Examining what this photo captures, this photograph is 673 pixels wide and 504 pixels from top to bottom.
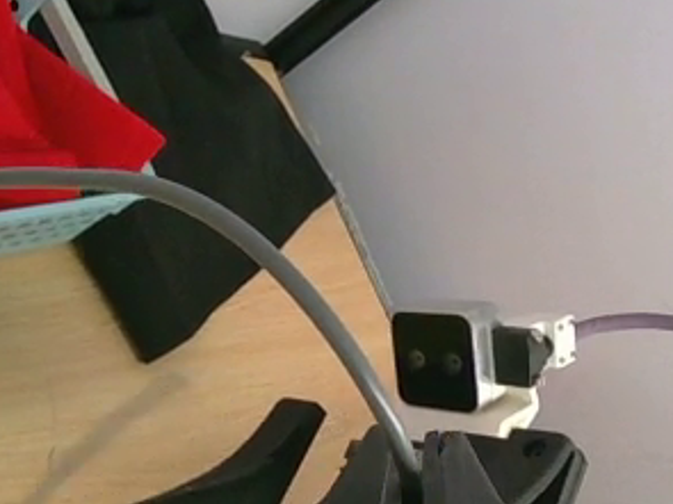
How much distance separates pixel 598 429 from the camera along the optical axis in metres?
0.836

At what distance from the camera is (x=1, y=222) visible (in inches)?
19.20

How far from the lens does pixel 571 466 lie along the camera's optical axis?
280 mm

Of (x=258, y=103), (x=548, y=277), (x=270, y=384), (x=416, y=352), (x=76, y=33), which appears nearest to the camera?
(x=416, y=352)

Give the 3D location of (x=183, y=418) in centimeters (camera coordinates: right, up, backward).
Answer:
(-10.5, -11.6, -62.2)

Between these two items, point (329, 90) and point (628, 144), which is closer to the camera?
point (628, 144)

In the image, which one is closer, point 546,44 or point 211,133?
point 211,133

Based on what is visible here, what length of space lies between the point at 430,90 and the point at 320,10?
0.477ft

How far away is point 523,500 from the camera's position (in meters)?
0.264

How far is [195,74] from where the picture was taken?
72.1 centimetres

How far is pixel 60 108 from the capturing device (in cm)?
58.2

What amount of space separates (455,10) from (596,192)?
0.760 ft

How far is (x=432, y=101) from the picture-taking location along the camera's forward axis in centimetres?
92.1

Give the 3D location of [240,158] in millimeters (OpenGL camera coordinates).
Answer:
(-77, 74, -753)

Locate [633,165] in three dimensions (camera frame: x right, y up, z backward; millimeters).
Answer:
(271, 79, -809)

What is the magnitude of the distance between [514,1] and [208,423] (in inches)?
19.63

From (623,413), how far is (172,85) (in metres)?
0.497

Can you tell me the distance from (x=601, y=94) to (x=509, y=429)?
1.837ft

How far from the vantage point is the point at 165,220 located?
0.663 metres

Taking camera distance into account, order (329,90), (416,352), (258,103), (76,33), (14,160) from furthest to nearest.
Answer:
(329,90) > (258,103) > (76,33) > (14,160) > (416,352)

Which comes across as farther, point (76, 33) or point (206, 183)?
point (206, 183)

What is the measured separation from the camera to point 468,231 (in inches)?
35.60

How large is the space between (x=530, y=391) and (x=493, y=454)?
69 millimetres
